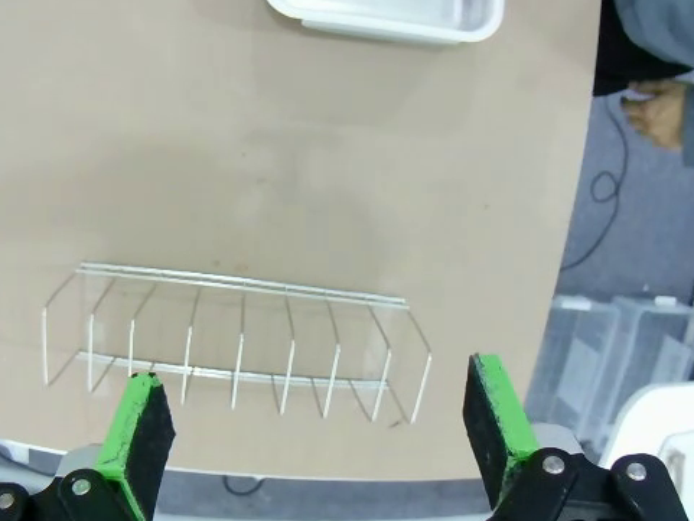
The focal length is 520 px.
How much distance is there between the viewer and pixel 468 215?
0.465 meters

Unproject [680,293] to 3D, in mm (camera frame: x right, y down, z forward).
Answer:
(1160, 115, 1563)

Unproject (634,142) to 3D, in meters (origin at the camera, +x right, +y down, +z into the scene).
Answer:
(0.883, -0.362, 1.414)

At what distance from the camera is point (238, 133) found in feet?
1.410

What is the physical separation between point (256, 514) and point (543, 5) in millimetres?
1784

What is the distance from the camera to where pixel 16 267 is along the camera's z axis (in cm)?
42.7

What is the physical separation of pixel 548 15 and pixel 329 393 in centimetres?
41.2

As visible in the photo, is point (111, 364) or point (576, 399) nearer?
point (111, 364)

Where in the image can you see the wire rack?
(235, 339)

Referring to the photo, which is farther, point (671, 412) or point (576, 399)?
point (576, 399)

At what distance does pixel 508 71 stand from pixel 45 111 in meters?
0.421

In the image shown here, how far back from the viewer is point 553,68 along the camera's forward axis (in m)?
0.444

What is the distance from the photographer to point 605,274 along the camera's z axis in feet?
4.946

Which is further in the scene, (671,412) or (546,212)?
(671,412)

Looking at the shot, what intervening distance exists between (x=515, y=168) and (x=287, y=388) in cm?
29.6

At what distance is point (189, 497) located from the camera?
166.6 centimetres

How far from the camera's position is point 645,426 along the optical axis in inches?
23.58

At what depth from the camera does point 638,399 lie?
1.937 ft
